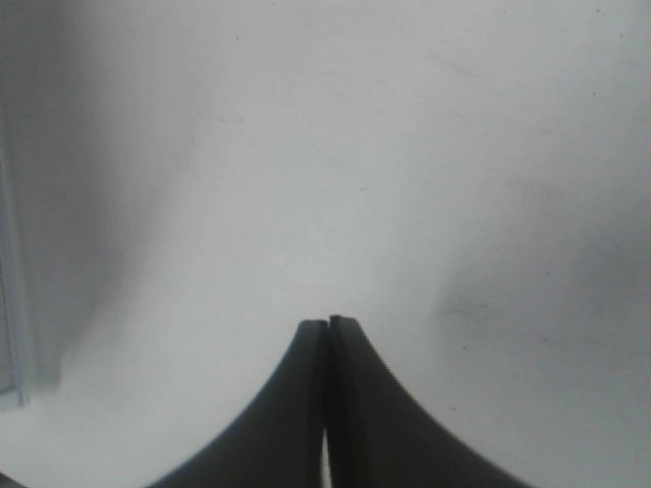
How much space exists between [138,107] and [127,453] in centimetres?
17.8

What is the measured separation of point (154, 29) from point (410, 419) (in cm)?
25.8

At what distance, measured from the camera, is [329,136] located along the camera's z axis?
239 mm

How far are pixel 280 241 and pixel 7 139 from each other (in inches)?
6.96

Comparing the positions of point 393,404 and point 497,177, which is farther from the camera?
point 497,177

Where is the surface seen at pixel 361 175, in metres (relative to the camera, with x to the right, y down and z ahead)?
(0.017, -0.022, 0.233)

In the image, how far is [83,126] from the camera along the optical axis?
279 mm

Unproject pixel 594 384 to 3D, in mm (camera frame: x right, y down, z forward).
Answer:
(106, 63, 202)

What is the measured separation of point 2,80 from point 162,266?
152 mm

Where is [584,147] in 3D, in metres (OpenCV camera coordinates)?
(0.105, -0.031, 0.208)

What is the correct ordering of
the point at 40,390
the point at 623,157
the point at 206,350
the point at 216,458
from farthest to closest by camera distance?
the point at 40,390 → the point at 206,350 → the point at 623,157 → the point at 216,458

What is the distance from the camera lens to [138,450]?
10.10 inches

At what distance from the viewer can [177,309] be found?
25.6 centimetres

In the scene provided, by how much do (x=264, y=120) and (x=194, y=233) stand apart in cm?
6.7

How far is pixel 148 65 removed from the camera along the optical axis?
27.1 centimetres

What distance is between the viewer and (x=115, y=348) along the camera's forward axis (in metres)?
0.264

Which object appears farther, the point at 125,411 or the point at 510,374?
the point at 125,411

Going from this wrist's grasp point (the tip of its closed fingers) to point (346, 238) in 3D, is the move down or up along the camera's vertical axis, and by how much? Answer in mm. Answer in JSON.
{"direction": "up", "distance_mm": 25}

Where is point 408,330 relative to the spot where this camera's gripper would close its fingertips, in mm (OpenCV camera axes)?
(36, 16, 102)

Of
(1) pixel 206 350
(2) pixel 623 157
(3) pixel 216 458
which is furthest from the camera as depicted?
(1) pixel 206 350

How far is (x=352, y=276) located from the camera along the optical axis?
0.759ft

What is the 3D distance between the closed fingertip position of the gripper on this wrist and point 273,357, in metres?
0.125

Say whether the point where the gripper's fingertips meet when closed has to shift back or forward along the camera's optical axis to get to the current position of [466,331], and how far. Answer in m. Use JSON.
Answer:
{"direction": "forward", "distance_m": 0.096}

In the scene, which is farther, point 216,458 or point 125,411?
point 125,411

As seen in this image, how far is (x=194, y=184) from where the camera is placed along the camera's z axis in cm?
25.7

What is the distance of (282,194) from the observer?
0.244 m

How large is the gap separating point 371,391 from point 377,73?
0.590 feet
